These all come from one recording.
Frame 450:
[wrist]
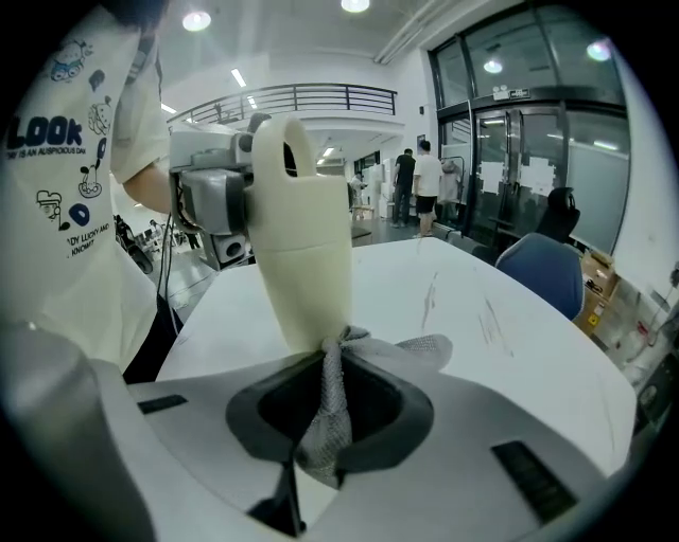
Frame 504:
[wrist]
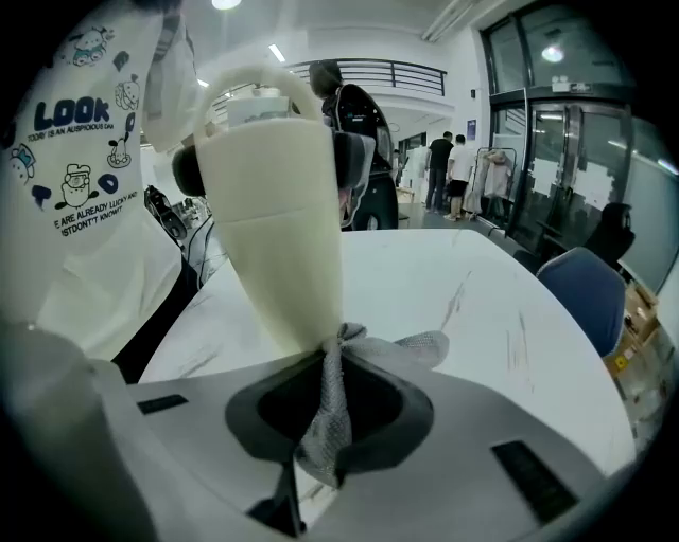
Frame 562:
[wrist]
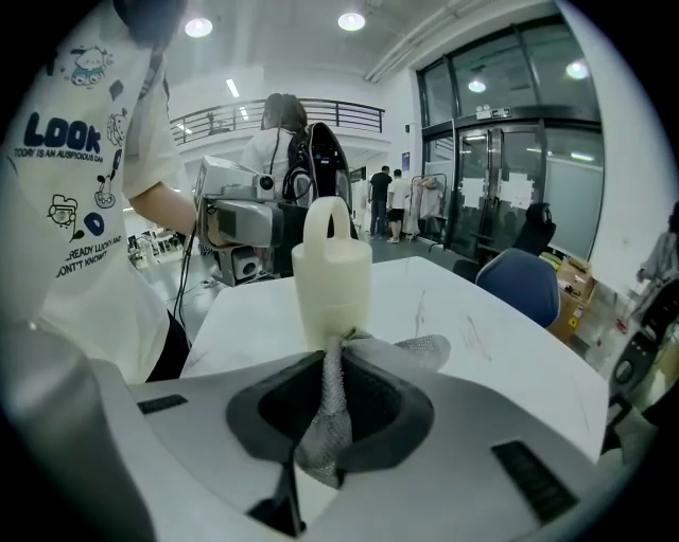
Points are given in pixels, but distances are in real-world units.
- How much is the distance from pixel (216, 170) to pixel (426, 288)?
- roughly 0.48 meters
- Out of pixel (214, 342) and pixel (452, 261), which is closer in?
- That's pixel (214, 342).
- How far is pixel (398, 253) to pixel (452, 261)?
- 1.05 meters or so.
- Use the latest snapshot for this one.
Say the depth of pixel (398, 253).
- 3.04 meters or so.
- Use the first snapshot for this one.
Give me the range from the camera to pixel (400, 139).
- The depth is 3.41 meters.
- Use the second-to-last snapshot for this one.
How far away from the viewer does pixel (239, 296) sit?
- That's 0.25 meters.
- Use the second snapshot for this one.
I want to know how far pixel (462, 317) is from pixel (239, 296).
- That's roughly 0.35 meters.
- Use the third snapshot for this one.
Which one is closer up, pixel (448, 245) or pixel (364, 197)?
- The closer one is pixel (448, 245).
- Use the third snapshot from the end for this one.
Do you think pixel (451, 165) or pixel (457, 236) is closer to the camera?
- Pixel (451, 165) is closest.
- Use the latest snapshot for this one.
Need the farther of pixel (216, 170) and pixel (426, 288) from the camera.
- Pixel (426, 288) is further.
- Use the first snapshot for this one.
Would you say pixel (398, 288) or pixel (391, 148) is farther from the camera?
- Pixel (391, 148) sits farther back.
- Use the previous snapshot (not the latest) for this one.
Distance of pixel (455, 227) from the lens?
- I'd estimate 2.56 meters.
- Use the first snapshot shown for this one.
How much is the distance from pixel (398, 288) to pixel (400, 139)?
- My estimate is 5.11 meters.
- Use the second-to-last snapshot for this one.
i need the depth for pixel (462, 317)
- It's roughly 0.18 meters from the lens.
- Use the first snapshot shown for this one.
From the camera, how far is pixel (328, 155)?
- That's 4.18 meters.
